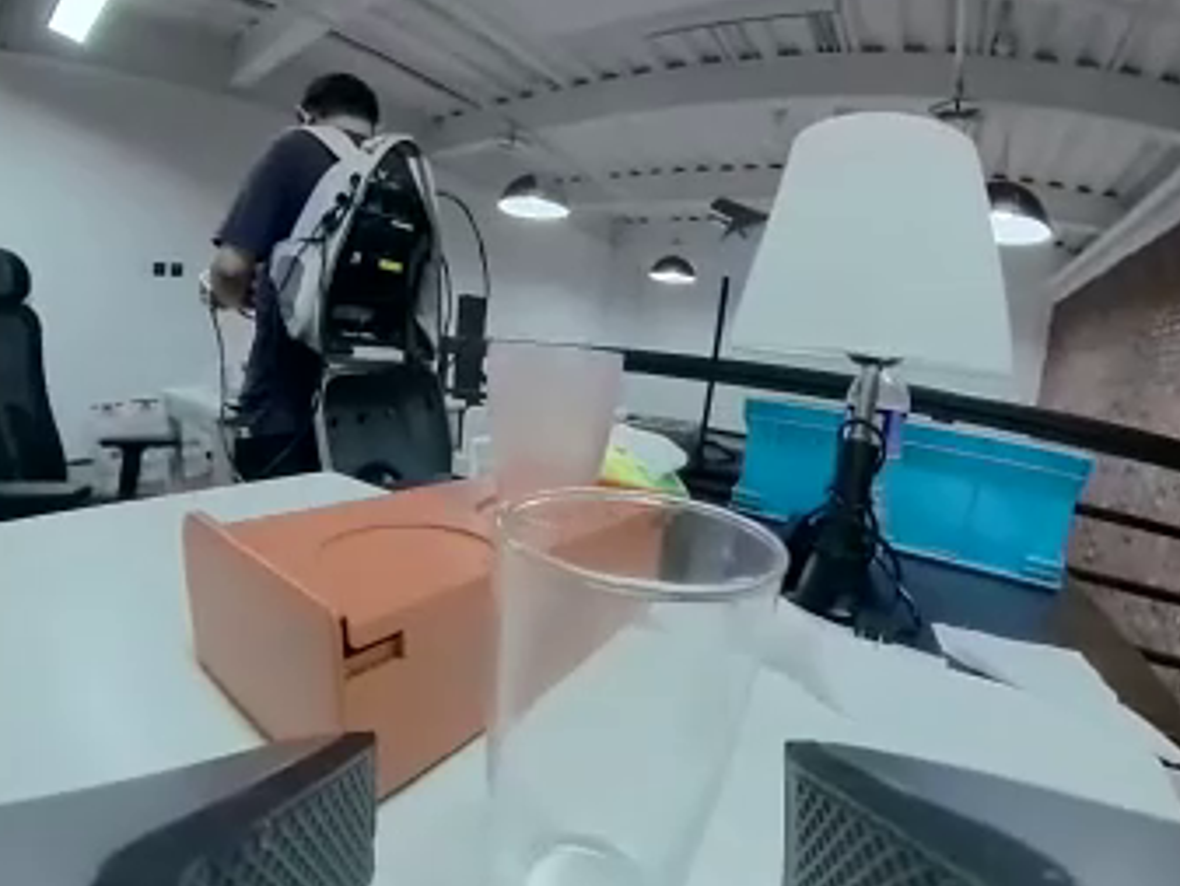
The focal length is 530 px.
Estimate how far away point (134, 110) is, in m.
2.284
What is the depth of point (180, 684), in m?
0.215
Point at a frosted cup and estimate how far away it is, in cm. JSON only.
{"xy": [551, 397], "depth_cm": 26.4}
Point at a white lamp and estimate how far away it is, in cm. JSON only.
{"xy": [880, 260], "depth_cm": 28.7}
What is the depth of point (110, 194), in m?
2.358
